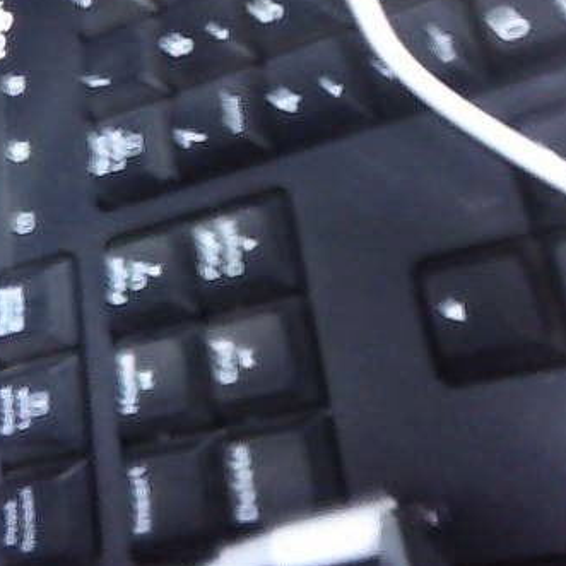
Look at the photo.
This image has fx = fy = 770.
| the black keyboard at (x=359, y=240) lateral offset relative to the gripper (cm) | right: 3 |
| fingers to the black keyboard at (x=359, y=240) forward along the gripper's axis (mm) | 46 |
